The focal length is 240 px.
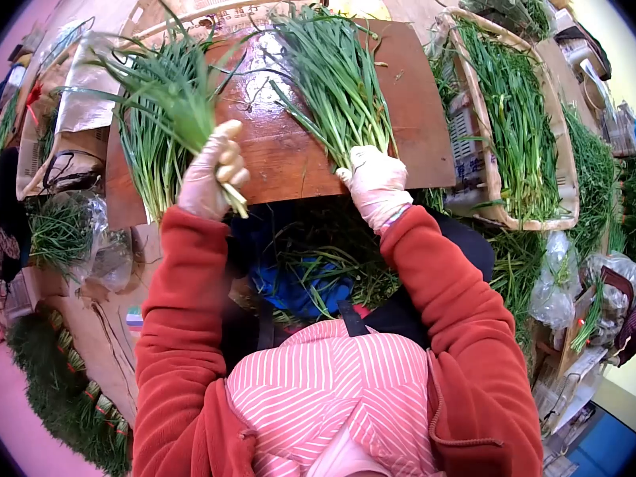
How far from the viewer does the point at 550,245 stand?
74.2cm

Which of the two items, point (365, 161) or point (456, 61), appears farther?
point (456, 61)

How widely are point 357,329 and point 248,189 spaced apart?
0.985 ft

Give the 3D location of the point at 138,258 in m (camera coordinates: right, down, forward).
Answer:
(-0.699, 0.074, 0.760)

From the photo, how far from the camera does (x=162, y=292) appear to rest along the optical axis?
24.0 centimetres

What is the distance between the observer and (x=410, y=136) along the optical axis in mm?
405

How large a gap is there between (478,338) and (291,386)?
0.21 metres

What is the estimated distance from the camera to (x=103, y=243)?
60.0 cm

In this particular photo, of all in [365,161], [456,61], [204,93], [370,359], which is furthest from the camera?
[456,61]

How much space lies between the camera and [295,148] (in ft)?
1.33

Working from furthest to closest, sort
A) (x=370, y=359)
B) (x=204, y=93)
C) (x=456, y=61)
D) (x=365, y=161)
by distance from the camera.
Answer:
(x=456, y=61) > (x=204, y=93) > (x=365, y=161) > (x=370, y=359)

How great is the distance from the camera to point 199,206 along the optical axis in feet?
0.83

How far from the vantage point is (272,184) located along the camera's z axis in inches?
16.20

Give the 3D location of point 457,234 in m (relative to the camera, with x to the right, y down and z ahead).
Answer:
(0.239, -0.008, 0.370)

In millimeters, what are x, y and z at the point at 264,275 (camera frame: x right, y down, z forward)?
(-145, 99, 648)

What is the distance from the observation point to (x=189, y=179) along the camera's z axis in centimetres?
24.5

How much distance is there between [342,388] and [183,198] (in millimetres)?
263

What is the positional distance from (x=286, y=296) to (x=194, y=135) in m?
0.51

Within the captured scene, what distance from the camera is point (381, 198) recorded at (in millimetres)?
295

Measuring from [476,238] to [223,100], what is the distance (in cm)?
52.3

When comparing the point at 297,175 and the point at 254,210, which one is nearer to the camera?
the point at 297,175

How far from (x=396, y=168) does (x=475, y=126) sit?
1.146ft
